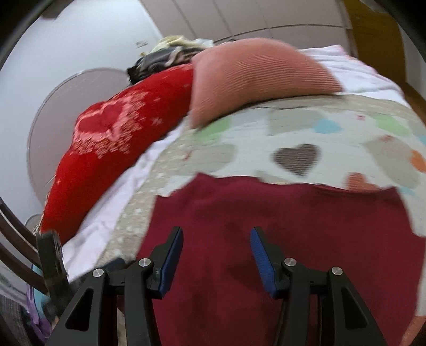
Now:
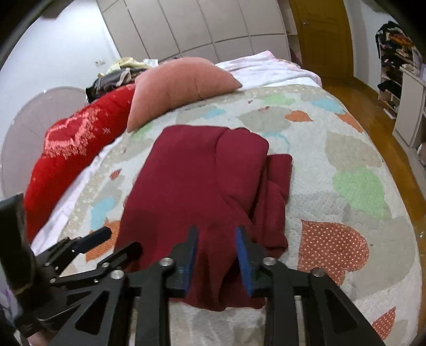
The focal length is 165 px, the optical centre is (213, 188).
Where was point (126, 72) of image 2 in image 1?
[177, 51]
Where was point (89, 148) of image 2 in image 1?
[132, 144]
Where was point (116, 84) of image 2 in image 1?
[165, 64]
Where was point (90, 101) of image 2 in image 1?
[133, 82]
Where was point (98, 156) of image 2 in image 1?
[145, 154]
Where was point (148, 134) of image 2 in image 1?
[226, 137]
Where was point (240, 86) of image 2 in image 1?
[341, 88]
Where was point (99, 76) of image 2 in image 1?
[142, 55]
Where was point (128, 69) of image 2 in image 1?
[180, 48]
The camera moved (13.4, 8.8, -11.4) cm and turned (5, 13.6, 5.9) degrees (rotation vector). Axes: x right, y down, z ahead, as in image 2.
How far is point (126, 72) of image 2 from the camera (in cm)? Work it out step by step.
Same point in image 1: (177, 51)
Lens distortion: too large to triangulate
Depth by eye ≈ 70.2 cm
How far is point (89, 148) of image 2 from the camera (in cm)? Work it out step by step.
Same point in image 1: (132, 144)
Lens distortion: too large to triangulate
Depth by eye ≈ 47.6 cm
